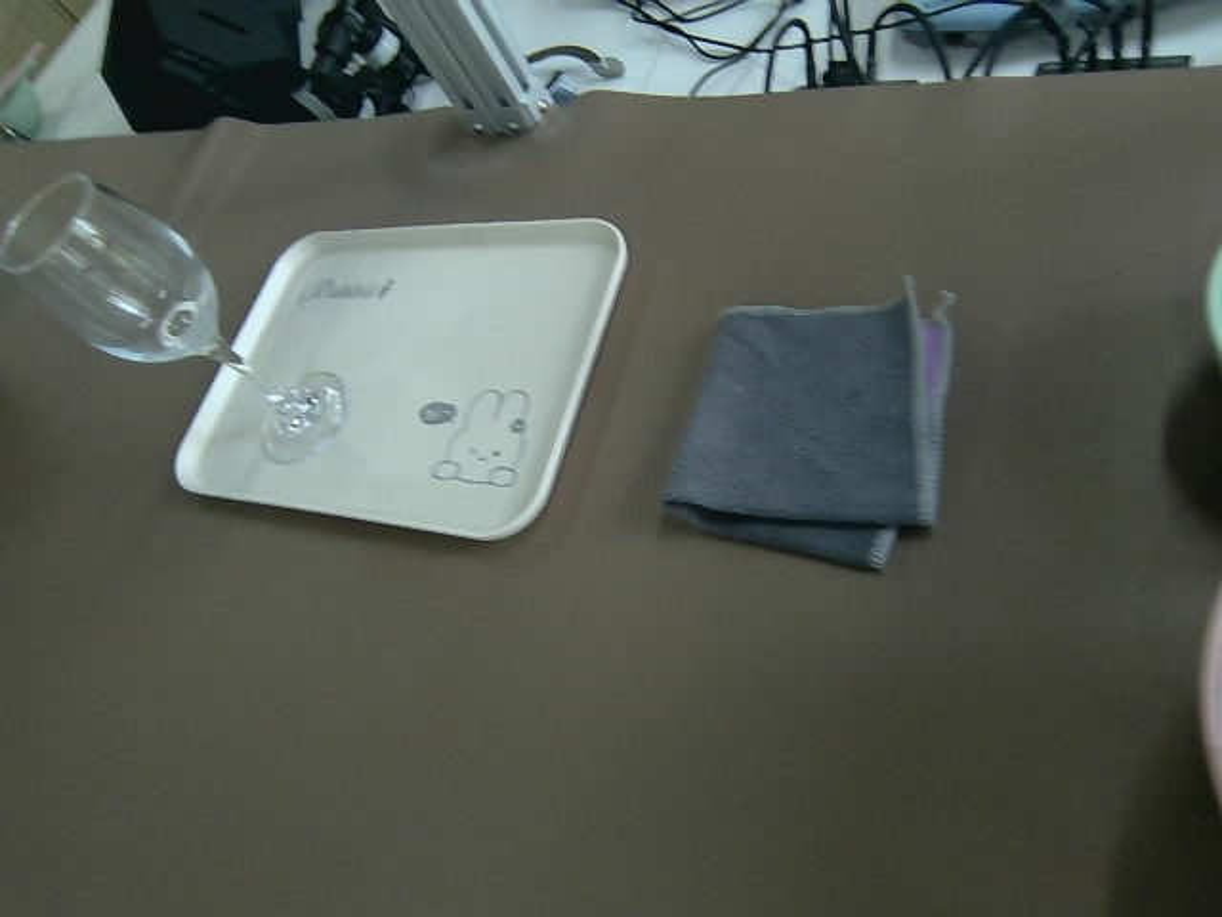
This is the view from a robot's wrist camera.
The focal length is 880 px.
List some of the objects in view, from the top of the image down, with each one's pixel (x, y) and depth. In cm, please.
clear wine glass: [109, 270]; 44.9 cm
white rectangular tray: [464, 356]; 56.8 cm
gray cloth: [820, 432]; 43.0 cm

